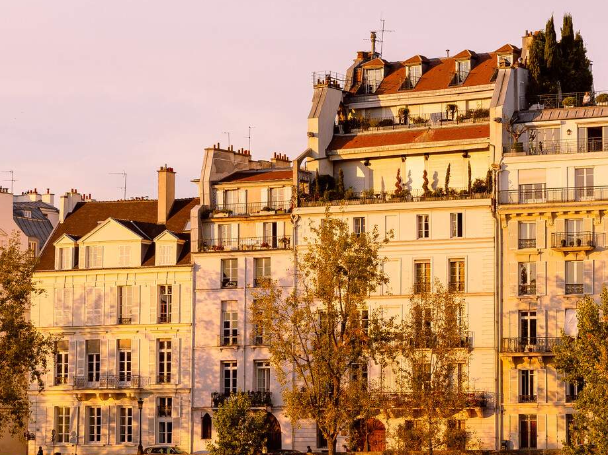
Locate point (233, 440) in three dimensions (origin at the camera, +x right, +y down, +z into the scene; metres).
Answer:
(-2.97, 9.01, 78.06)

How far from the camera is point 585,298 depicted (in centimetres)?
7791

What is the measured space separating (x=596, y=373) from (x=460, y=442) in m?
7.54

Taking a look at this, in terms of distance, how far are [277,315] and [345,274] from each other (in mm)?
3430

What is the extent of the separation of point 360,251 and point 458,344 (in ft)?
19.8

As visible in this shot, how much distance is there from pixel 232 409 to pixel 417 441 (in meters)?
8.47

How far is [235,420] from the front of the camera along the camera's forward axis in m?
78.7

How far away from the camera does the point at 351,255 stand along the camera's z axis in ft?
254

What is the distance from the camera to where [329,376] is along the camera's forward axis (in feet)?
253

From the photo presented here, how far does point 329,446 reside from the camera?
3013 inches

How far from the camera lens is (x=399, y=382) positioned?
76.9 m

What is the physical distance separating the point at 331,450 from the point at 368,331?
5205mm

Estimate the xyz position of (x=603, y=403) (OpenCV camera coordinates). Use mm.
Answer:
(11651, 6886, 71039)

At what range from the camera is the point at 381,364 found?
79.3 m

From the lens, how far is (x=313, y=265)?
78329 mm

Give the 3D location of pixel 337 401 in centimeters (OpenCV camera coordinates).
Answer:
(141, 726, 7685)

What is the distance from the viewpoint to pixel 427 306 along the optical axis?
78.3 meters

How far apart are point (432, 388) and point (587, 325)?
7.23 metres
